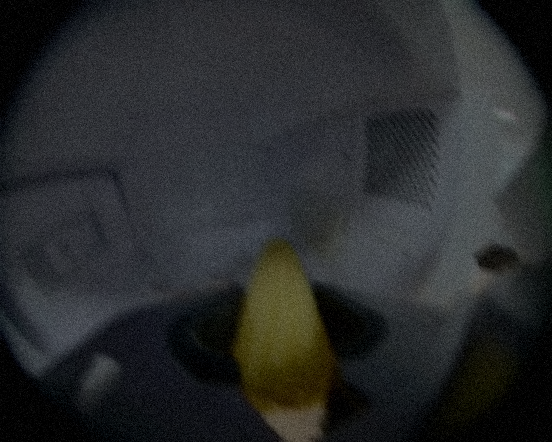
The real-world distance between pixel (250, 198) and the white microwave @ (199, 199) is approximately 9.7 cm.
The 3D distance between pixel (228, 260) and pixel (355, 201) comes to 19.6 cm.
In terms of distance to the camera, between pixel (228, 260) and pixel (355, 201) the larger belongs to pixel (228, 260).
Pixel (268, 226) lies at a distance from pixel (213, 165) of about 16.1 cm.
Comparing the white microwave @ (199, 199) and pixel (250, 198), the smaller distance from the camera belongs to the white microwave @ (199, 199).
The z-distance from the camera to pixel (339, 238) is 12.2 cm.
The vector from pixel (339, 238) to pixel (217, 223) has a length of 21.9 cm.
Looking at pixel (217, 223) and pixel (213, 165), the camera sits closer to pixel (213, 165).
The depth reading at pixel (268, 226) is 27.7 cm.
